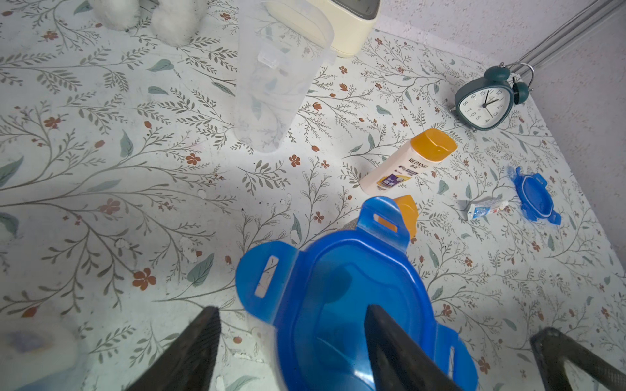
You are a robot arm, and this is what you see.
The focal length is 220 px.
[request] the white bottle @ (431, 145) how wide
(Unit: millimetres)
[reply] The white bottle @ (431, 145): about 34 mm.
[request] closer to camera: the teal alarm clock @ (485, 99) or the white bottle @ (431, 145)?
[reply] The closer one is the white bottle.
[request] Estimate the distance from the camera to the blue lid @ (327, 288). (Unit: millimetres)
[reply] It's 101 mm away.
[request] how long is the thing, the white bottle @ (431, 145)
(Unit: millimetres)
[reply] It's 114 mm long.
